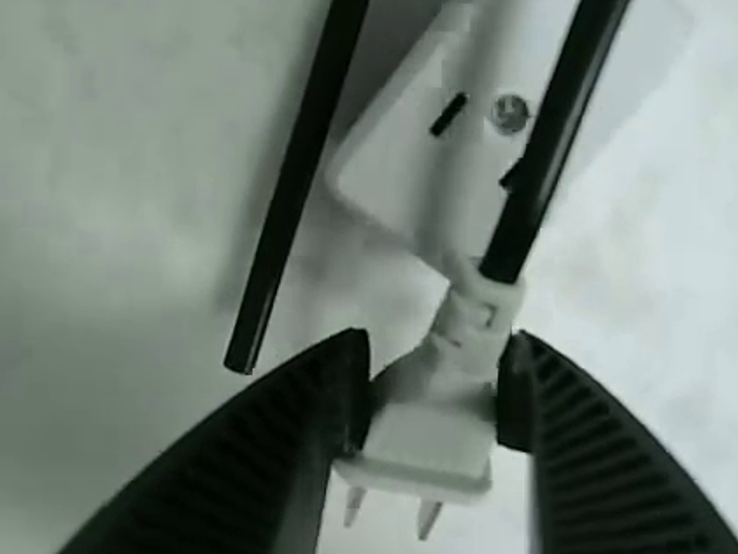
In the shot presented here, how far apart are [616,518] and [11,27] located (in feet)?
0.364

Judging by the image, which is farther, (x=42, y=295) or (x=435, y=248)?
(x=42, y=295)

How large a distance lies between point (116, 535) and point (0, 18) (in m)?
0.081

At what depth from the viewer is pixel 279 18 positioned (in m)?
0.120

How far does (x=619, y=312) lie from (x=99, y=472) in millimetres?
104

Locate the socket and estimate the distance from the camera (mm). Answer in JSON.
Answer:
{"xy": [423, 170], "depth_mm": 107}

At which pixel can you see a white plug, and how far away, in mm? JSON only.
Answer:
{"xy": [418, 440], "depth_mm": 121}

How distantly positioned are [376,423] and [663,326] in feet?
0.177

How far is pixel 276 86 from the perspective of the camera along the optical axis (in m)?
0.124

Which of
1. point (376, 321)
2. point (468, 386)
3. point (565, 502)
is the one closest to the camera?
point (565, 502)

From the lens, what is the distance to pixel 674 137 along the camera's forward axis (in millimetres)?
121

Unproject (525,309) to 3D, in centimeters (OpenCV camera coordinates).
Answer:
(2.7, 0.6, 13.7)

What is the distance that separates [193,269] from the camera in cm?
13.9

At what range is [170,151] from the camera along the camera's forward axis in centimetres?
13.0

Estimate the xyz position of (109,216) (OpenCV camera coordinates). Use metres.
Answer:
(-0.043, -0.010, 0.136)

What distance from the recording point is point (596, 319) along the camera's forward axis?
0.448 feet

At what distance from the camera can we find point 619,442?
98mm

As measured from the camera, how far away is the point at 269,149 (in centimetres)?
12.9

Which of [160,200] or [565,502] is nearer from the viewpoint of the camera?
[565,502]
